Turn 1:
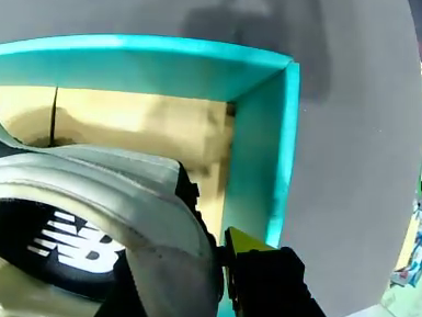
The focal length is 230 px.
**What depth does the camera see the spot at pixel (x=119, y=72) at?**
15.5 cm.

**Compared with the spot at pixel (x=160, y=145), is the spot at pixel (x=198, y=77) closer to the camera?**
Yes.

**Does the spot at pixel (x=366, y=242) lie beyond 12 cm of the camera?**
Yes.

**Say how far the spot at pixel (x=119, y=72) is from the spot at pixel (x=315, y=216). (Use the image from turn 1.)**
27.7 cm.

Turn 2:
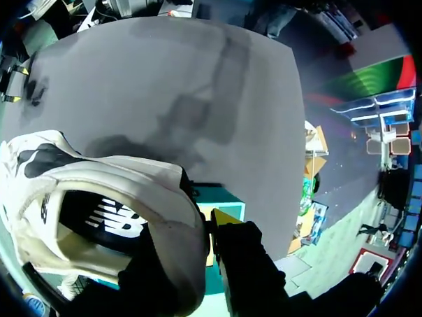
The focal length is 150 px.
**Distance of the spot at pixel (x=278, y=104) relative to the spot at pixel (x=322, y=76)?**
231.2 cm.

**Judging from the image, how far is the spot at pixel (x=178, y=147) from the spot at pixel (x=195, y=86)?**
18.4 cm.

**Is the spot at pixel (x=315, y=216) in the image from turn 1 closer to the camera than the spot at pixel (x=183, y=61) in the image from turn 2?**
Yes.

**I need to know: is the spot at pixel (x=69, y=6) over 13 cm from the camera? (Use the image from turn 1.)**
Yes.

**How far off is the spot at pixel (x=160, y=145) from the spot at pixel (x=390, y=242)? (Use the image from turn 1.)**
41.2 cm.

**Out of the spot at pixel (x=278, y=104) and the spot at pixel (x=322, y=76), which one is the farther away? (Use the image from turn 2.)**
The spot at pixel (x=322, y=76).

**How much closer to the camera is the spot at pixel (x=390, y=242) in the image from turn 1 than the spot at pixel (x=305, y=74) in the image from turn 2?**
120.0 cm.

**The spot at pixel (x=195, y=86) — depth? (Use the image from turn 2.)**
39.1 cm.

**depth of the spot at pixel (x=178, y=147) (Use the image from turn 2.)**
38.7 cm.

